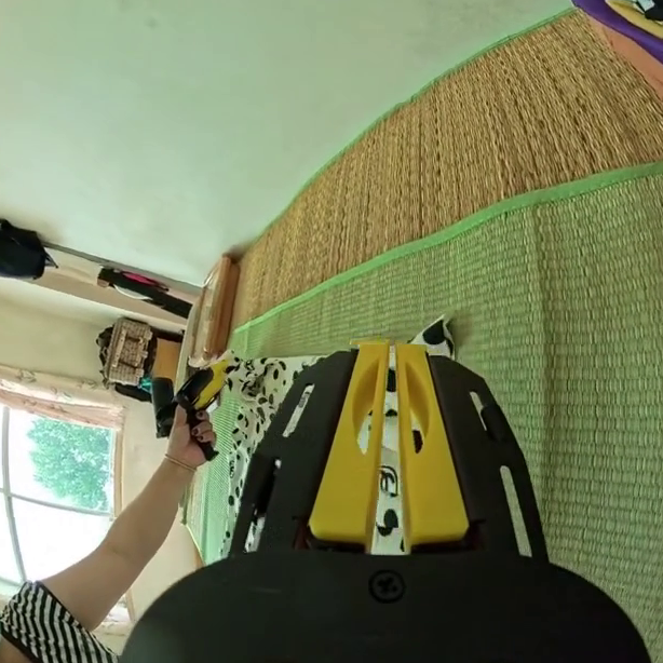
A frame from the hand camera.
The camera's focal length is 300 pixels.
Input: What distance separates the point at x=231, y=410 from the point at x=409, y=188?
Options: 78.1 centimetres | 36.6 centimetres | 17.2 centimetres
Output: 78.1 centimetres
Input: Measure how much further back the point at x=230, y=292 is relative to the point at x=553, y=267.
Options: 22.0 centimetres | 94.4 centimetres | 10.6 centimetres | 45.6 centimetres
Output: 94.4 centimetres
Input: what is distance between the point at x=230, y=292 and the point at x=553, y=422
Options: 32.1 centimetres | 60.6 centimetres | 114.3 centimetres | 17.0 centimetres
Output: 114.3 centimetres
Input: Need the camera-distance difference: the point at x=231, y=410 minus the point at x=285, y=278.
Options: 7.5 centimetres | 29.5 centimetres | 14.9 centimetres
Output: 14.9 centimetres
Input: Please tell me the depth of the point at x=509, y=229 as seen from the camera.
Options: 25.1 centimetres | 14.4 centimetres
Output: 25.1 centimetres
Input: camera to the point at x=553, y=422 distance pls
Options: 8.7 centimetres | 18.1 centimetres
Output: 18.1 centimetres
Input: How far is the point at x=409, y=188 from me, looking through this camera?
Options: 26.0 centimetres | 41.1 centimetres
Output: 41.1 centimetres
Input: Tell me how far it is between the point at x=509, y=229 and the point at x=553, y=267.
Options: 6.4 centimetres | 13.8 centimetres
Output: 6.4 centimetres
